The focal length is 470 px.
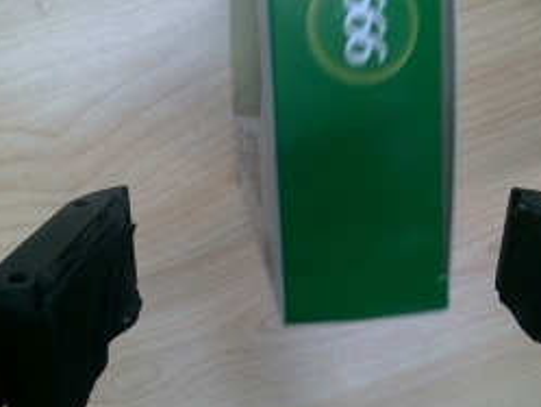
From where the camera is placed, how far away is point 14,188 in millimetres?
207

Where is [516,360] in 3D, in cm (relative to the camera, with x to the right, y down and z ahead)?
(12.4, 7.9, 23.6)

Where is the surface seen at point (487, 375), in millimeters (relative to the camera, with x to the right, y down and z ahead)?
(110, 87, 237)

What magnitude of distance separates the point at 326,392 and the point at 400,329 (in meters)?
0.048

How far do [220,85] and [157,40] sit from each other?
3.2cm

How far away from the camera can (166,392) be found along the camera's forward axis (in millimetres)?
229

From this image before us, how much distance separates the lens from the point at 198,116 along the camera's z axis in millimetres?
206

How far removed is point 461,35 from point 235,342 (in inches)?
6.82

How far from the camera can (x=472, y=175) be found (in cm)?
21.8

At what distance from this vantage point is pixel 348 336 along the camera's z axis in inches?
9.01

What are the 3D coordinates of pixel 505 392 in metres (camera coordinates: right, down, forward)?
(0.120, 0.097, 0.239)

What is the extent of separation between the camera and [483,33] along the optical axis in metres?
0.206

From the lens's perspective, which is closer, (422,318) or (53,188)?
(53,188)

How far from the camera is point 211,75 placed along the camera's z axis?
0.666 ft

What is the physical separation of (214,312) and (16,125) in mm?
120

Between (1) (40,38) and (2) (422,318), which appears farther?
(2) (422,318)

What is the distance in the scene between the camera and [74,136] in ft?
0.670

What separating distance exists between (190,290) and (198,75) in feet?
0.319

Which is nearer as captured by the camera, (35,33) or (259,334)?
(35,33)

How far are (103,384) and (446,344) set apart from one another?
0.554 feet

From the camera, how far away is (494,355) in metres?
0.235
